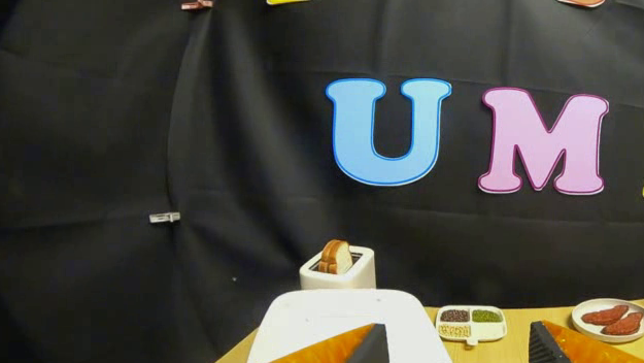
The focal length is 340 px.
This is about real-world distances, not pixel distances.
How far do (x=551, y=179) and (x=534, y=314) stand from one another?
1.296 ft

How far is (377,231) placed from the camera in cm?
84.7

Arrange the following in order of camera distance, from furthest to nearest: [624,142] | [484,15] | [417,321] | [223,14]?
1. [223,14]
2. [484,15]
3. [624,142]
4. [417,321]

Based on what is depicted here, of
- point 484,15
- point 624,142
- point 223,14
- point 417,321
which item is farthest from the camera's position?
point 223,14

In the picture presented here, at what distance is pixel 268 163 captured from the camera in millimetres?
908

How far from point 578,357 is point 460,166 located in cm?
74.0

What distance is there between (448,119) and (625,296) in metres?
0.774

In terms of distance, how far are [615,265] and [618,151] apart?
36.6cm

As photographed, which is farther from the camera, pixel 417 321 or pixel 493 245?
pixel 493 245

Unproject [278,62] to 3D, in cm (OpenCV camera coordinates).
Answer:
(-14.9, -37.6, 90.1)

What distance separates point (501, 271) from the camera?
0.735 m

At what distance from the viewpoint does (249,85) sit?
2.992ft

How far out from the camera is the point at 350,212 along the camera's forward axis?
0.866 m

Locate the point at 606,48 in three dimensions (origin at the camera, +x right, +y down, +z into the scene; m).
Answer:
(0.704, -0.420, 0.559)

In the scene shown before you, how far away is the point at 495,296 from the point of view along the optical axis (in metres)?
0.745

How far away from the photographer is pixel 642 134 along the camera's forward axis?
53.3 centimetres

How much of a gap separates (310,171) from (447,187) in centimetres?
36.4

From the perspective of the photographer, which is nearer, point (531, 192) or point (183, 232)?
point (531, 192)

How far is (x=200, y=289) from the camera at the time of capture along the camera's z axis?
95.4cm

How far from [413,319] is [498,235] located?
1.488 feet

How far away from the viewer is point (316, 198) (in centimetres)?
88.8

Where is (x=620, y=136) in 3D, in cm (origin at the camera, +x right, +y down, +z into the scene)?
(73.0, -13.5, 56.6)

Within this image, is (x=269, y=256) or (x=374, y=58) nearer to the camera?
(x=374, y=58)
